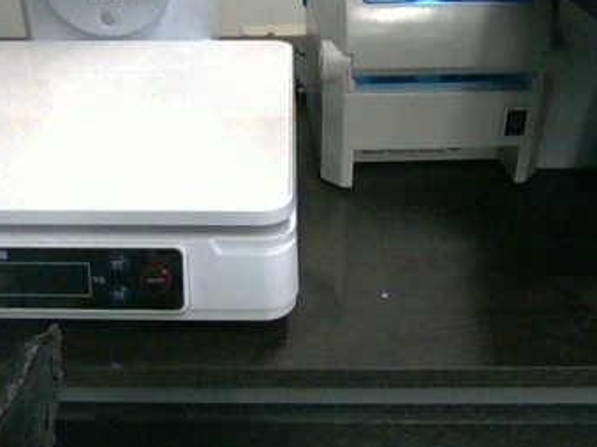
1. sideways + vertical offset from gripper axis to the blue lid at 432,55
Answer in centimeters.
Right: 9.4 cm / down: 10.1 cm
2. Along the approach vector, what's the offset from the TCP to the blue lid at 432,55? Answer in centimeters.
41.9 cm
